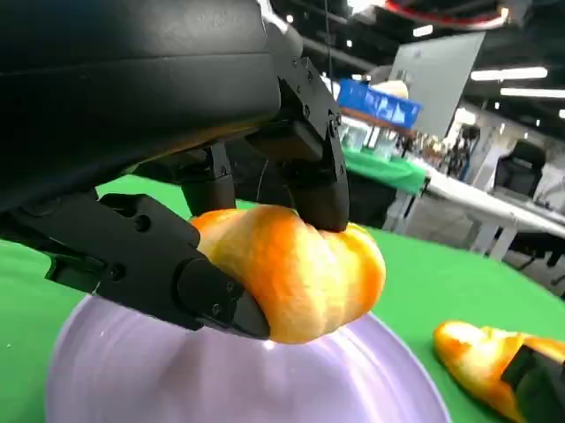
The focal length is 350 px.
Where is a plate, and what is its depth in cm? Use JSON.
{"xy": [132, 379], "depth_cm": 16.5}
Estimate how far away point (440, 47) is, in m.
1.278
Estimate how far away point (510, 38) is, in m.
4.692
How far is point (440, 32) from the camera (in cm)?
533.6
